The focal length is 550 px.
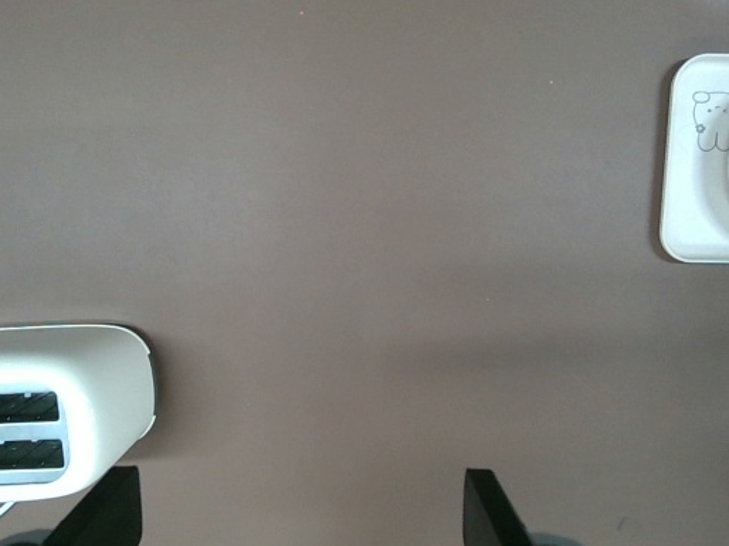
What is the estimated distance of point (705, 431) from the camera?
2.151ft

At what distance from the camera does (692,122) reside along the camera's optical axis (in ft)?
2.042

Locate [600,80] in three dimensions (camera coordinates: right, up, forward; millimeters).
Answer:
(256, 210, 617)

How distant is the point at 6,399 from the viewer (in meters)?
0.500

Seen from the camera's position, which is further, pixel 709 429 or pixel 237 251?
pixel 709 429

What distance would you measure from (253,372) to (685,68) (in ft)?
1.898

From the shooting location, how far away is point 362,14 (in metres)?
0.595

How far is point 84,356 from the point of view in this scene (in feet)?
1.568

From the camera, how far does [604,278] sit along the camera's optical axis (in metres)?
0.634

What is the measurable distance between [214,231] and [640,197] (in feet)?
1.559

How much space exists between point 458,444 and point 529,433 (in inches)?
3.30

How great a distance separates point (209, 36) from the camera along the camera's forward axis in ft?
1.924

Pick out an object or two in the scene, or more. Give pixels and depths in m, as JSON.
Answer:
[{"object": "table", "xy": [304, 499], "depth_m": 0.632}]

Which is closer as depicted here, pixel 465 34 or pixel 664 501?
pixel 465 34

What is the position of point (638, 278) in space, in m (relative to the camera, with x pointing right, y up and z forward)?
(0.310, -0.007, 0.637)

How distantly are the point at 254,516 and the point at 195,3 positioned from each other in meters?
0.578

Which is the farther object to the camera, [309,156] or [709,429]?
[709,429]

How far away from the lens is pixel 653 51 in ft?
2.030
